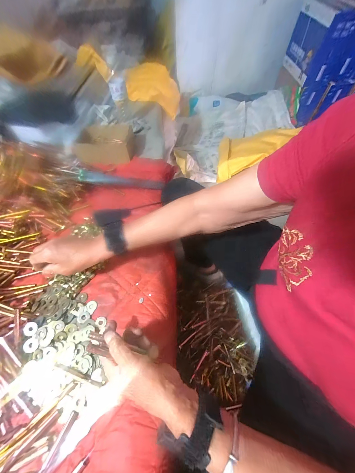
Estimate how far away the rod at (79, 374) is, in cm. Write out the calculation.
Edge pixels: (55, 364), (101, 386)
Physical size ≈ 8.2 cm
Apparent size = √((101 − 55)² + (386 − 364)²) = 51 px
Focal length ≈ 190 px
Depth = focal length × physical size ÷ apparent size = 190 × 8.2 ÷ 51 = 30.5 cm
